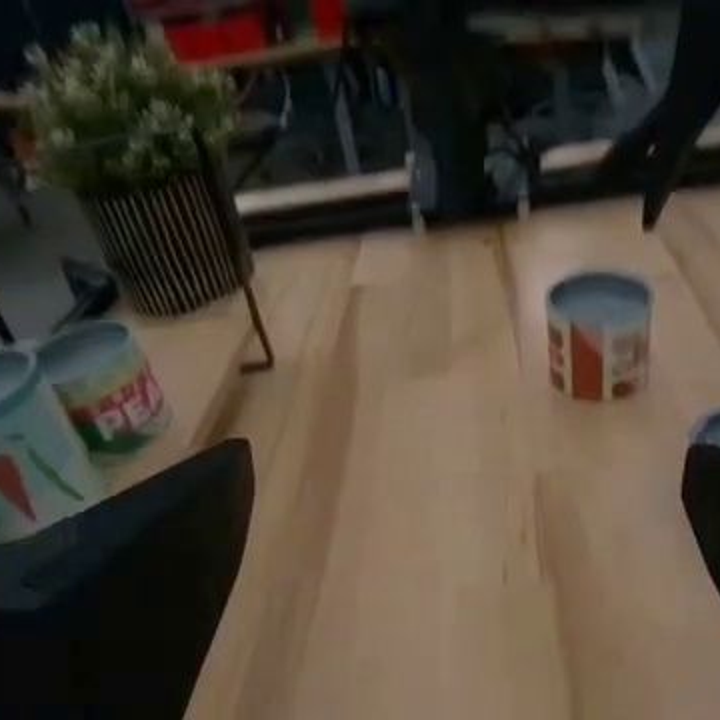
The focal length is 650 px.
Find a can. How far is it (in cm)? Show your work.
Position in the image: (601, 301)
Edges: (599, 273), (599, 399)
Size in pixels = 399 - 273 = 126 px
Physical size: about 7.9 cm
Distance = focal length * physical size / size in pixels = 650 * 7.9 / 126 = 40.8 cm
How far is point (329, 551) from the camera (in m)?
0.339
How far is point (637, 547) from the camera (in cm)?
31.2
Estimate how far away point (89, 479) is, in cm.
30.9
